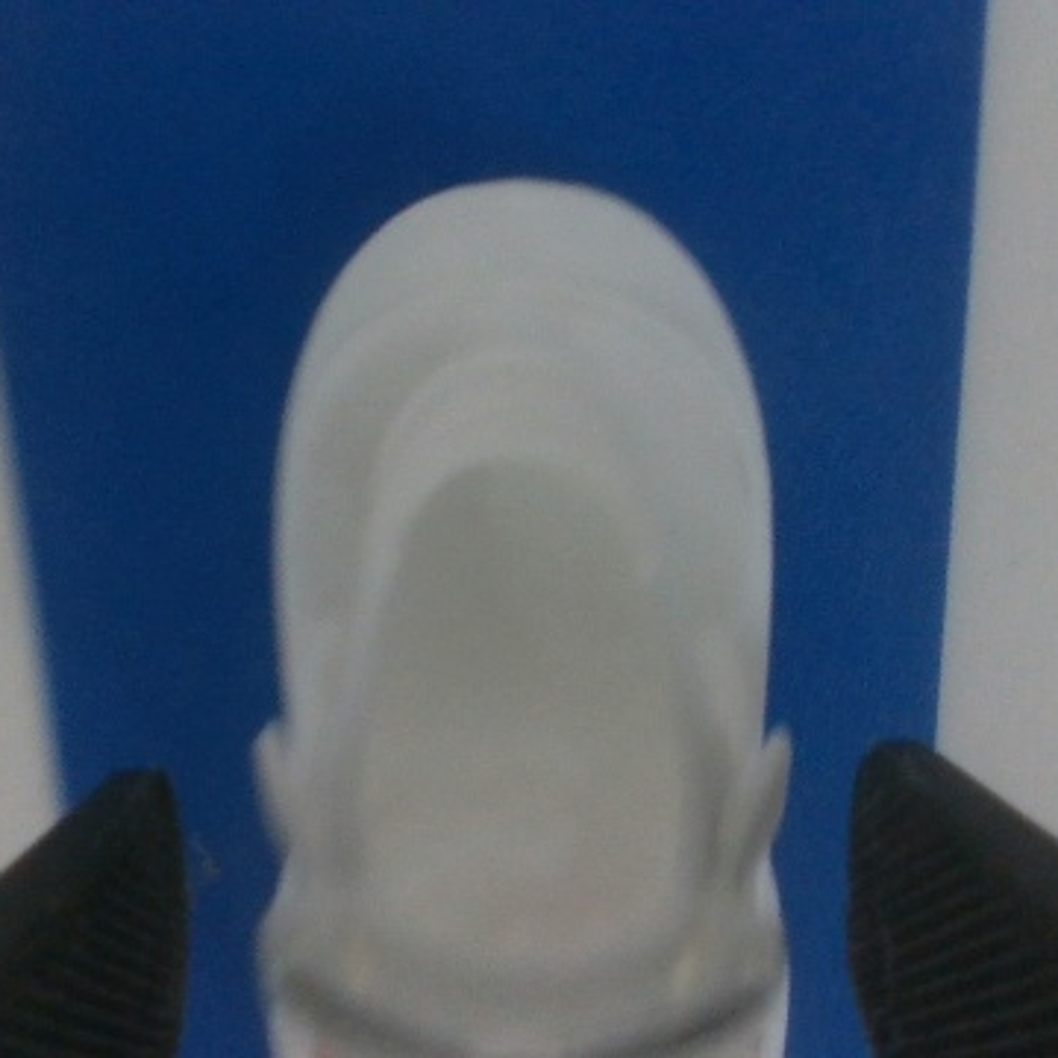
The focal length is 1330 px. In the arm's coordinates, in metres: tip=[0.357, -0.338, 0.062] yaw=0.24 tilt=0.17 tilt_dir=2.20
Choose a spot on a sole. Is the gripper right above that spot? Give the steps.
Sole: at (524, 662)
Where the gripper would land: (536, 703)
Gap right in the image ≈ -0.002 m
Gap up in the image ≈ 0.006 m
Image right, in the arm's axes = (cos(yaw), sin(yaw)) = (cos(0.24), sin(0.24)) = (0.971, 0.238)
Image up, in the arm's axes = (-sin(yaw), cos(yaw)) = (-0.238, 0.971)
Move = gap right * image right + gap up * image up = -0.002 * (0.971, 0.238) + 0.006 * (-0.238, 0.971) = (-0.003, 0.005) m
Target = tip + move = (0.357, -0.338) + (-0.003, 0.005) = (0.354, -0.333) m
Length of the move = sqrt((-0.003)^2 + 0.005^2) = 0.006 m
Lined up (within 0.02 m)? 0.006 < 0.02, so yes
